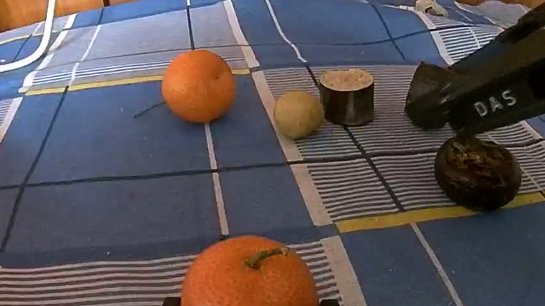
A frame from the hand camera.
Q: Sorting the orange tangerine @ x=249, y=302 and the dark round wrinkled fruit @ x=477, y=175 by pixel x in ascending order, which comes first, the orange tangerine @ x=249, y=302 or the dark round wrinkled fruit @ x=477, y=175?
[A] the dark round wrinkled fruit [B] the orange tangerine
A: B
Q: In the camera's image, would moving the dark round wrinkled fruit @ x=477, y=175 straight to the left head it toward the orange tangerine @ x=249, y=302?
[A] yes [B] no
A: A
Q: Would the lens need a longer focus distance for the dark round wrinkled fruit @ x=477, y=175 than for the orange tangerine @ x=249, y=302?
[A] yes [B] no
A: A
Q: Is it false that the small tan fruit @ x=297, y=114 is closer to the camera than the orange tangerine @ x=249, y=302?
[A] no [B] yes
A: B
